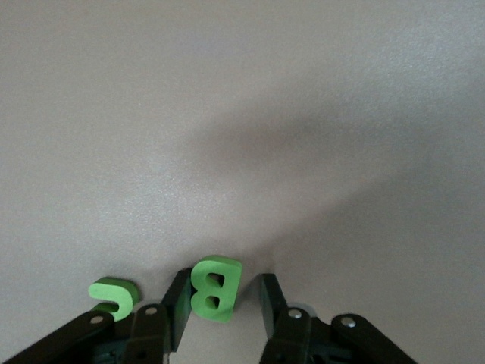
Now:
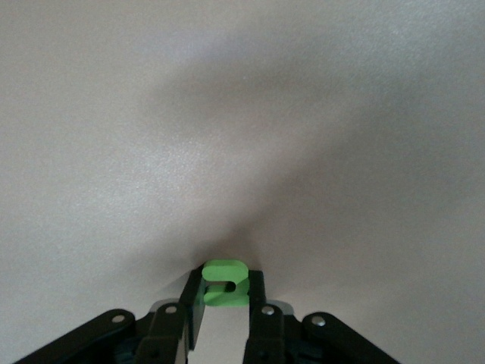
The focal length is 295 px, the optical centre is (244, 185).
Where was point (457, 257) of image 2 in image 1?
[336, 295]
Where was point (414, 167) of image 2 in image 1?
[294, 201]
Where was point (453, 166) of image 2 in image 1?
[331, 203]
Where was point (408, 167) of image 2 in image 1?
[288, 201]
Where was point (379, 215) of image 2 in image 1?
[258, 245]
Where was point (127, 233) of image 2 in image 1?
[18, 240]
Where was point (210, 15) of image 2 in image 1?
[112, 48]
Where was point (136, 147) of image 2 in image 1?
[35, 158]
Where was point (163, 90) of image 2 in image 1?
[65, 109]
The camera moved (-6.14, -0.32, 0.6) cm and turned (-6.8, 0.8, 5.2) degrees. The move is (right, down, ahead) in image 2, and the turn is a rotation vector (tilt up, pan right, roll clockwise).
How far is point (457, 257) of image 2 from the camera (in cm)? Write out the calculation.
In image 1: (336, 295)
Lens distortion: small
Corrected for the turn = (336, 295) rotated by (6.8, -0.8, -5.2) degrees = (336, 248)
Shift in x = 336 - 457 = -121 px
Pixels from centre = 336 - 244 = 92 px
Depth = (focal length · move right - pixels from centre · move ahead) / shift = (295 · (-6.14) - 92 · 0.6) / (-121) = (-1811.3 - 55.2) / (-121) = -1866.5 / (-121) = 15.4 cm
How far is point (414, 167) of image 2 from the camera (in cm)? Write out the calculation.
In image 1: (294, 201)
Lens distortion: small
Corrected for the turn = (294, 201) rotated by (6.8, -0.8, -5.2) degrees = (289, 162)
Shift in x = 289 - 414 = -125 px
Pixels from centre = 289 - 244 = 45 px
Depth = (focal length · move right - pixels from centre · move ahead) / shift = (295 · (-6.14) - 45 · 0.6) / (-125) = (-1811.3 - 27) / (-125) = -1838.3 / (-125) = 14.7 cm
